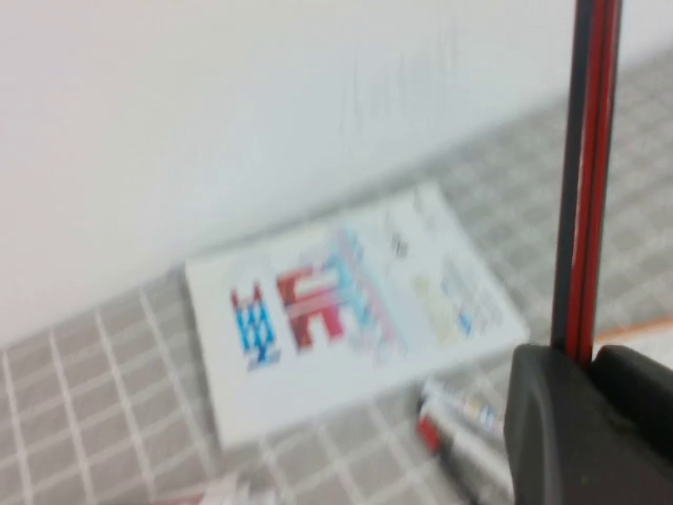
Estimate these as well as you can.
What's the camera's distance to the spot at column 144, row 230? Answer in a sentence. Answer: The spot at column 144, row 230 appears at a camera distance of 648 mm.
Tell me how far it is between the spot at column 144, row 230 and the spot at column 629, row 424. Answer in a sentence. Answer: Measured point to point, the spot at column 144, row 230 and the spot at column 629, row 424 are 606 mm apart.
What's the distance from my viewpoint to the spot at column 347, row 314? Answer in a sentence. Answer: The distance from the camera to the spot at column 347, row 314 comes out to 620 mm.
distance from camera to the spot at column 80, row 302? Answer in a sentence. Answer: The spot at column 80, row 302 has a depth from the camera of 670 mm.
